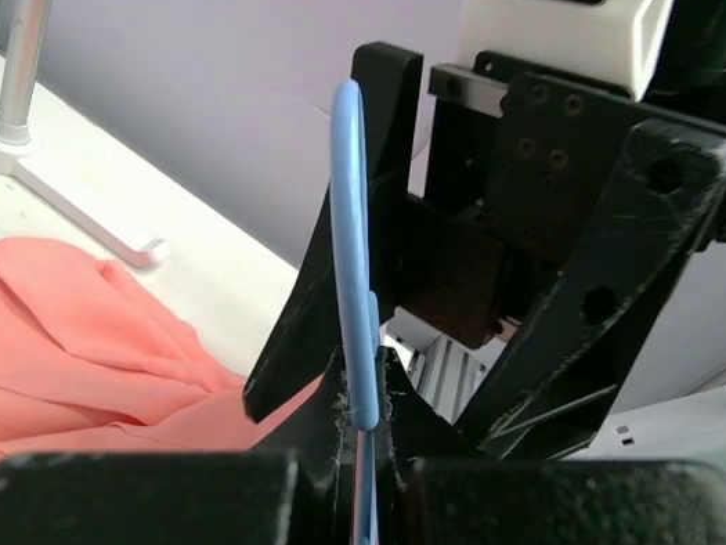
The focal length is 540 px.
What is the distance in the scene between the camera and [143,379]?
1.320ft

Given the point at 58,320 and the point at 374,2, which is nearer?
the point at 58,320

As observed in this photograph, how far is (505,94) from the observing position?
0.532ft

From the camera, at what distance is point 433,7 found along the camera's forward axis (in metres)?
0.568

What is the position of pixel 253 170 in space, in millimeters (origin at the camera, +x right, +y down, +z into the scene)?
(-140, -130, 693)

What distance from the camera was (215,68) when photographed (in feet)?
2.126

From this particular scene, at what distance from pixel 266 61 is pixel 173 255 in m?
0.252

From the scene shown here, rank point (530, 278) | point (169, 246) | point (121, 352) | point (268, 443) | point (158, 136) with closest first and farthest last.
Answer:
point (268, 443) → point (530, 278) → point (121, 352) → point (169, 246) → point (158, 136)

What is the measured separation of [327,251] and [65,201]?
43.6cm

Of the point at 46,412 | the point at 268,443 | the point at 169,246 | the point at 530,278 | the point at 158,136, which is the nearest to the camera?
the point at 268,443

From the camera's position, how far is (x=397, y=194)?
0.181 meters

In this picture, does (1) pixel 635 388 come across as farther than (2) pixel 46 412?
Yes

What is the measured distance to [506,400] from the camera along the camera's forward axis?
13.9 centimetres

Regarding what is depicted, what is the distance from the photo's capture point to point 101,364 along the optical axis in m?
0.398

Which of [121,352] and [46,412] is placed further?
[121,352]

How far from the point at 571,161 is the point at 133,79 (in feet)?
2.170

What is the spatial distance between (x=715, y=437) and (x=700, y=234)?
0.299m

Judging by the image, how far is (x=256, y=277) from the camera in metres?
0.609

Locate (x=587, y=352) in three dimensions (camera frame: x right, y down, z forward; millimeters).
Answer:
(66, 23, 155)

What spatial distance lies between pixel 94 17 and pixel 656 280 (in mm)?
721

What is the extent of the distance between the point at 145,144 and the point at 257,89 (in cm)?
17.7

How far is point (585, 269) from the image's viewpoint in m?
0.134

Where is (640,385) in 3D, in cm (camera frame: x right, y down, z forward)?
(37.3, 15.1, 70.4)
